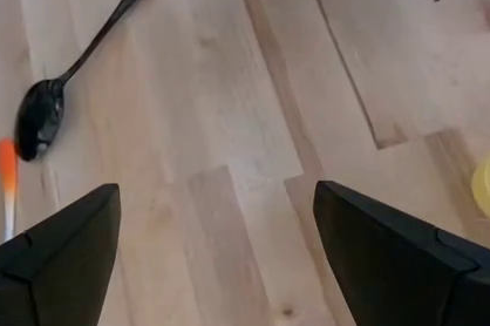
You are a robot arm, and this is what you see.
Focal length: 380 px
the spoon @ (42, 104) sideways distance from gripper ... 12.2 cm left.
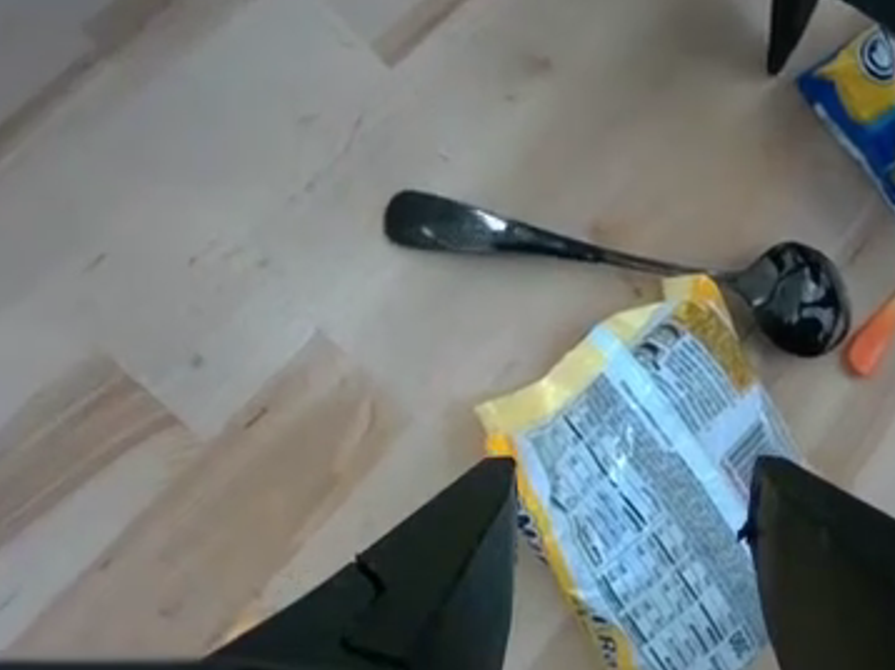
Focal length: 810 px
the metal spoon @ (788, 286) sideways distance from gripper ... 7.8 cm right.
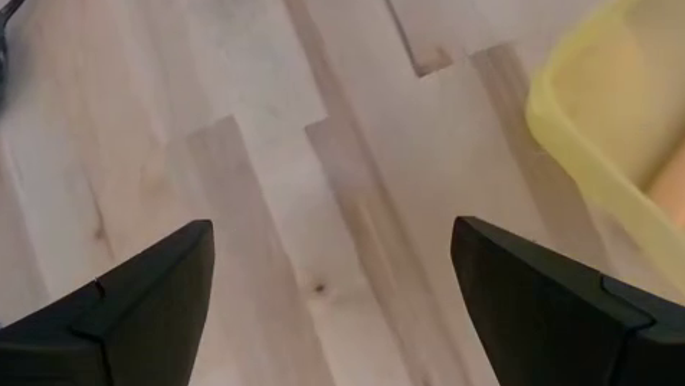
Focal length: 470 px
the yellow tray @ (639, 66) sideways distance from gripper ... 13.2 cm right.
